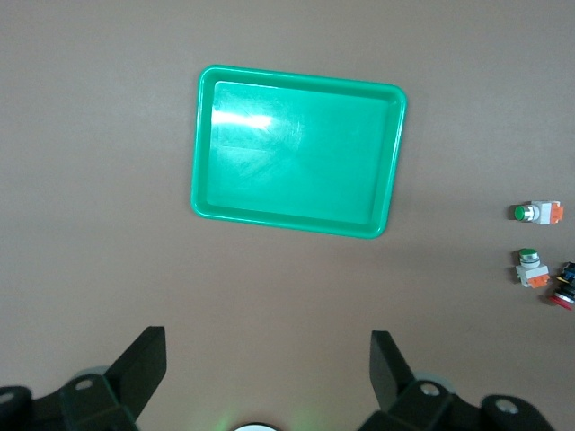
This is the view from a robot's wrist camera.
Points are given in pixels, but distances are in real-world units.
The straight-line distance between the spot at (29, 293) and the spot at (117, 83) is 0.44 meters.
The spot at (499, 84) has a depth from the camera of 0.56 meters.
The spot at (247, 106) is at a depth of 0.59 meters.
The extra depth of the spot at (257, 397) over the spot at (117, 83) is 0.11 meters.
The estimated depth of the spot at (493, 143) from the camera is 0.58 meters.
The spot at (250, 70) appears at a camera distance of 0.55 meters.
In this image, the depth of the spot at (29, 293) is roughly 0.67 meters.
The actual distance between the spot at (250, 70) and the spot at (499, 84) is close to 0.40 meters.
